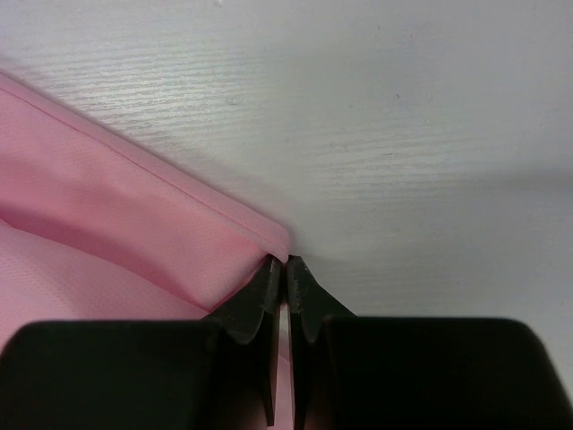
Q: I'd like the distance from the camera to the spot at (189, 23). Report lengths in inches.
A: 5.5
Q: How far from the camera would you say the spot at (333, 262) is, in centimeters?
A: 15.5
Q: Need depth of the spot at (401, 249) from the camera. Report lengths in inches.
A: 6.1
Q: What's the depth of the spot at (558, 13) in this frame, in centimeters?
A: 14.0
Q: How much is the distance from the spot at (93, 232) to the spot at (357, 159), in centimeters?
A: 11.3
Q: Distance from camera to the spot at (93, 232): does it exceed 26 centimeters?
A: no
